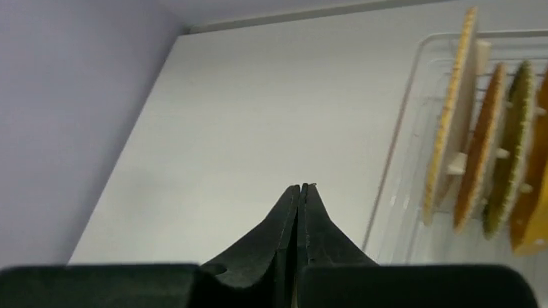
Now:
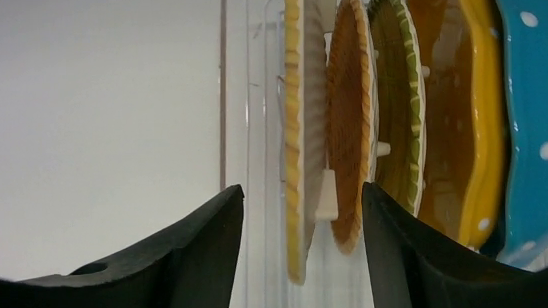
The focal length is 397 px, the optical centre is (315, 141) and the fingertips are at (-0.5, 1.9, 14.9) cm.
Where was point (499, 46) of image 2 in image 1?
out of view
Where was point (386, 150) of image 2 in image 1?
[503, 154]
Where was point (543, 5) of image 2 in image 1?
out of view
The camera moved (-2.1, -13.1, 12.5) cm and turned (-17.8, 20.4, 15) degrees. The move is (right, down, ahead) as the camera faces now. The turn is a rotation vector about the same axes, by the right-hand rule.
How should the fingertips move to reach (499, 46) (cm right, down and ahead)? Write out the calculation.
In image 1: out of view, so can't triangulate
Estimated depth ~ 17.3 cm
Right of the camera = (x - centre x) * depth / focal length = (499 - 315) * 17.3 / 397 = 8.0 cm
Down from the camera = (y - centre y) * depth / focal length = (46 - 141) * 17.3 / 397 = -4.1 cm
From the fingertips = (right, down, depth) - fingertips = (8.0, -4.1, 17.3) - (-0.5, 1.9, 14.9) = (8.5, -6.0, 2.4) cm
Between the fingers? no
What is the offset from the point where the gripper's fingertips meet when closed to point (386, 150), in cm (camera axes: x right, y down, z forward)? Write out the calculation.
In image 1: (503, 154)
Lens distortion: small
Corrected for the turn = (503, 154) rotated by (17.8, -20.4, -15) degrees = (336, 3)
Disparity in y = 3 - 150 = -147 px
Pixels from centre = 3 - 141 = -138 px
Depth = (focal length * move down - pixels from centre * move ahead) / disparity = (397 * (-13.1) - (-138) * 12.5) / (-147) = (-5200.7 - (-1725)) / (-147) = -3475.7 / (-147) = 23.6 cm
Right of the camera = (x - centre x) * depth / focal length = (386 - 315) * 23.6 / 397 = 4.2 cm
Down from the camera = (y - centre y) * depth / focal length = (150 - 141) * 23.6 / 397 = 0.5 cm
From the fingertips = (right, down, depth) - fingertips = (4.2, 0.5, 23.6) - (-0.5, 1.9, 14.9) = (4.7, -1.4, 8.7) cm
Between the fingers? no
